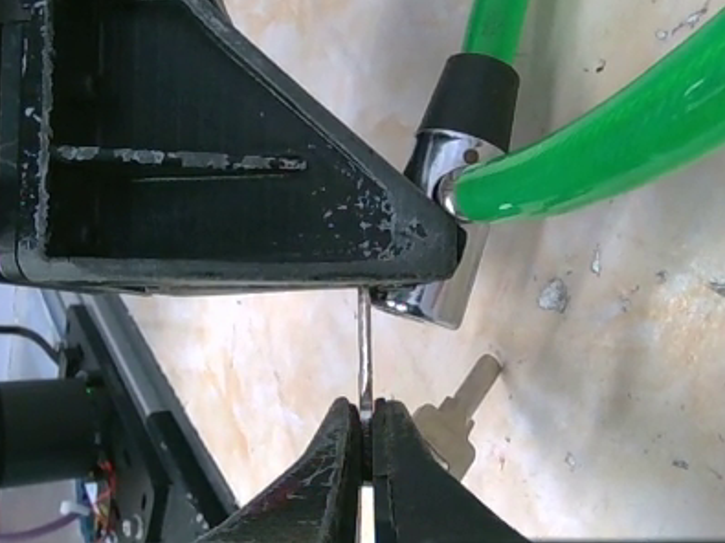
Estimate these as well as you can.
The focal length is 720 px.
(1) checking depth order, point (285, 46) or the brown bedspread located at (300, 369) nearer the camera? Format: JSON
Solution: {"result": null}
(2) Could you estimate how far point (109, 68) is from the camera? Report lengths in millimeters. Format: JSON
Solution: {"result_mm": 151}
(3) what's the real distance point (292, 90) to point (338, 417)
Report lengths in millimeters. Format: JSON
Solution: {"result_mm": 65}
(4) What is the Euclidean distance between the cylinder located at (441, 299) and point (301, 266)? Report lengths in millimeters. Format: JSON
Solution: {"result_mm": 30}
